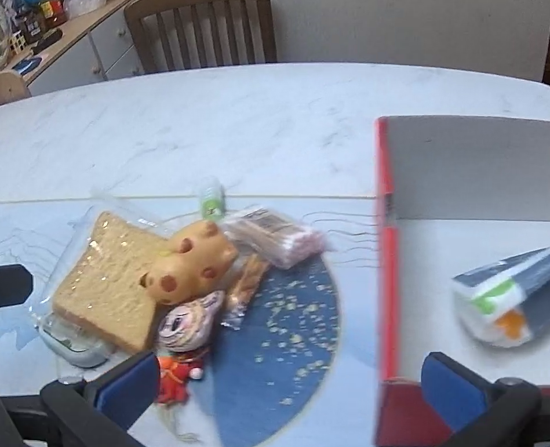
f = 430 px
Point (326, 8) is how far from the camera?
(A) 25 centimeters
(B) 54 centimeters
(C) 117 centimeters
(C) 117 centimeters
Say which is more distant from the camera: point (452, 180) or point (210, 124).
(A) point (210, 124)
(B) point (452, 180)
(A) point (210, 124)
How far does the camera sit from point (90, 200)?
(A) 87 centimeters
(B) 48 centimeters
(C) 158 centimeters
(B) 48 centimeters
